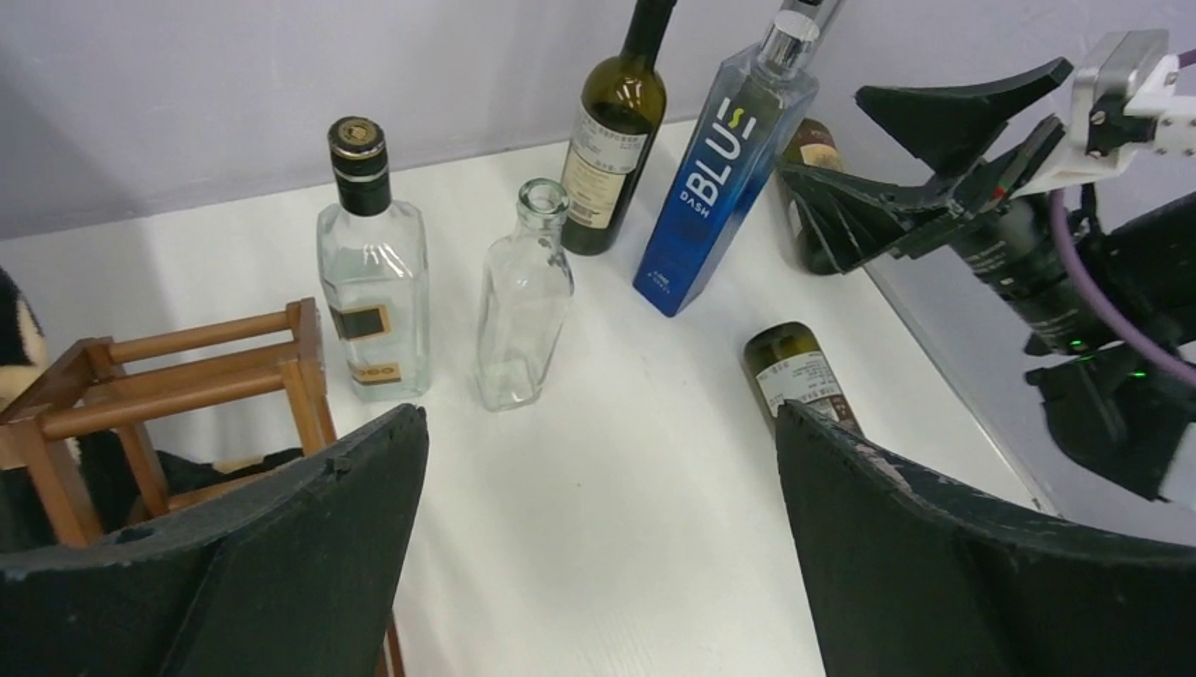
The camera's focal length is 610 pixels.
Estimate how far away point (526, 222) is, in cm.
35.5
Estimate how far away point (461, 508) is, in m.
0.507
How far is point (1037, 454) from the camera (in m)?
0.694
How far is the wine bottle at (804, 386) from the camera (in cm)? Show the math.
True span ≈ 6.9 cm
Edge pixels: (765, 406), (832, 373)
Span in pixels = sqrt((832 - 765)^2 + (406 - 373)^2) = 75 px
Distance = focal length * true span / span in pixels = 610 * 6.9 / 75 = 56.1 cm
